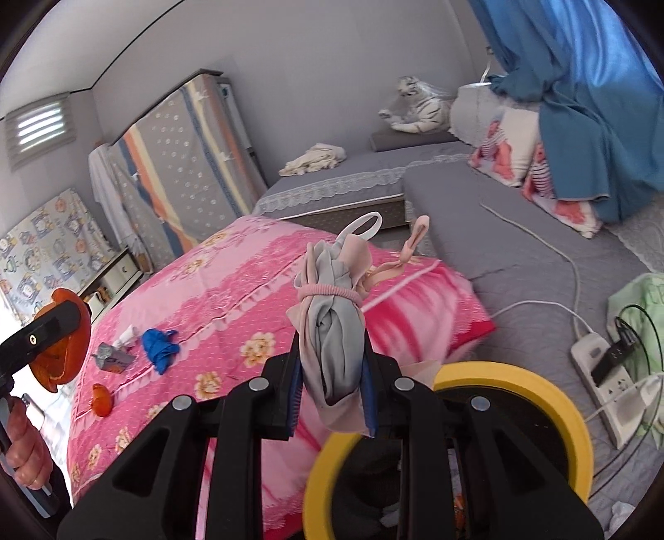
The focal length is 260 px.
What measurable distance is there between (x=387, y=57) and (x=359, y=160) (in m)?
1.078

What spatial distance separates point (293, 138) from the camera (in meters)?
2.132

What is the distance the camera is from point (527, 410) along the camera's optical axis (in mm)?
178

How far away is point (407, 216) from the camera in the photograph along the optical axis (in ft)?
4.073

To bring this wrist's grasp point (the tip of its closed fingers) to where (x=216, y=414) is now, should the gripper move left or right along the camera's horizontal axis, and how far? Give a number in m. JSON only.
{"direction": "left", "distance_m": 0.038}

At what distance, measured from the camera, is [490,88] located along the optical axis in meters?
1.070

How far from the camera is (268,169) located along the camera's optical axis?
2.316 meters

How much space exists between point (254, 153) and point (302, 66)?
3.163ft

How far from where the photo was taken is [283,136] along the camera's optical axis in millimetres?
2122

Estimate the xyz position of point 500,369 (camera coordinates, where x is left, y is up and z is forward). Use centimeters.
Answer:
(-17.2, -10.2, 20.4)

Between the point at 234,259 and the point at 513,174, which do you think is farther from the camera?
the point at 513,174

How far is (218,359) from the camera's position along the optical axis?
28.5 cm

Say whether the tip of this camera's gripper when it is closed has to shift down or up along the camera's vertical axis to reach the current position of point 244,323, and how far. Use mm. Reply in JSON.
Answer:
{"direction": "down", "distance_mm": 38}

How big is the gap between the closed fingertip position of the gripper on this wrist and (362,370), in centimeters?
3.7

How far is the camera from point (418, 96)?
5.274 feet

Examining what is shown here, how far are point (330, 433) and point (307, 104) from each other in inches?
94.08

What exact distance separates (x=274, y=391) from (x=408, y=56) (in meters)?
2.518

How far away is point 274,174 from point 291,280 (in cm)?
222.6

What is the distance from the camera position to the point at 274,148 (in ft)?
7.205

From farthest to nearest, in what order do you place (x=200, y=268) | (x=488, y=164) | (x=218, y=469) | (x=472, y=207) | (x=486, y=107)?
(x=486, y=107) > (x=488, y=164) > (x=472, y=207) > (x=200, y=268) > (x=218, y=469)

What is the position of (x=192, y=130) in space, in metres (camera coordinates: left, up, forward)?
(1.165, 1.163, 1.663)

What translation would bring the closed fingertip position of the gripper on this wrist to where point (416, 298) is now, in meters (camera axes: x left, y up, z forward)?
(-0.108, 0.000, 0.189)

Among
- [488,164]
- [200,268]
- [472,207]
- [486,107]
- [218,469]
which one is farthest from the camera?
[486,107]

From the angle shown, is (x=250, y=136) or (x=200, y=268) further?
(x=250, y=136)

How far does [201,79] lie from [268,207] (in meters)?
1.301

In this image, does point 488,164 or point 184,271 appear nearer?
point 184,271

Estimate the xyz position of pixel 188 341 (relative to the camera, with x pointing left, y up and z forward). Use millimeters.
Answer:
(230, -114, 351)
